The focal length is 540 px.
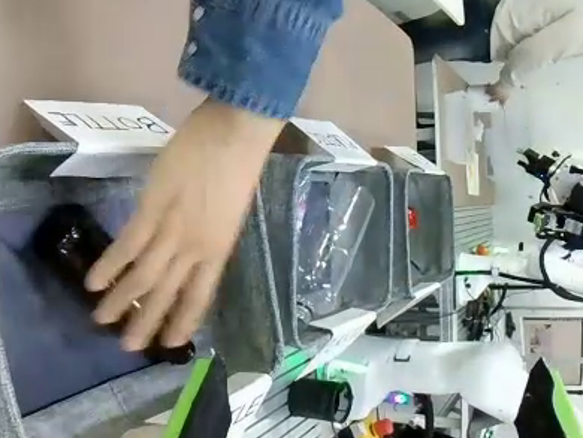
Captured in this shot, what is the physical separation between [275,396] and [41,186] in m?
0.651

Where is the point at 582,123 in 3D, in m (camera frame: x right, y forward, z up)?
(1.610, 2.698, 0.554)

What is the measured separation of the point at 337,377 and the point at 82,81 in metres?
0.767

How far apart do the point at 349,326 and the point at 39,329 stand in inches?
17.90

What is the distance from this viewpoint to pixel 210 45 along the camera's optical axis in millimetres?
322

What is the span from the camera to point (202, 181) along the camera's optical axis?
13.76 inches

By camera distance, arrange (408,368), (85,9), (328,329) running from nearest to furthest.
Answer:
1. (85,9)
2. (328,329)
3. (408,368)

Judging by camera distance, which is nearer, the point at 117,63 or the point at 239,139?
the point at 239,139

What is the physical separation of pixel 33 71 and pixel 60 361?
0.259 meters

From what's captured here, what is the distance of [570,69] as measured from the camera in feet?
8.919

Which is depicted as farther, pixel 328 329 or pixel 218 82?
pixel 328 329

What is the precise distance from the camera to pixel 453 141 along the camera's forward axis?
6.172ft

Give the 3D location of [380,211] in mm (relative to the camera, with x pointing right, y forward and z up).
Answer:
(144, 871, 13)

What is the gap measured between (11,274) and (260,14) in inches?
10.87

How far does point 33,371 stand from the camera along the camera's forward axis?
0.401m

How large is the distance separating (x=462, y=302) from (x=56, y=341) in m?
1.720

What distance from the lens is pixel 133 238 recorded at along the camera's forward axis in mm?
355

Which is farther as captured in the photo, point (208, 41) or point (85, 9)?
point (85, 9)

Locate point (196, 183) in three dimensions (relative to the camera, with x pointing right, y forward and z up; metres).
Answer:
(-0.062, 0.350, 0.024)

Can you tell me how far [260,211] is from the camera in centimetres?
58.5

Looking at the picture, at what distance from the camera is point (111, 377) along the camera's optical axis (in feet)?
1.572

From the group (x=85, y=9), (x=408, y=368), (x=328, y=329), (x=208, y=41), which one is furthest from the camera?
(x=408, y=368)

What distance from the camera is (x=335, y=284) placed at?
33.56 inches
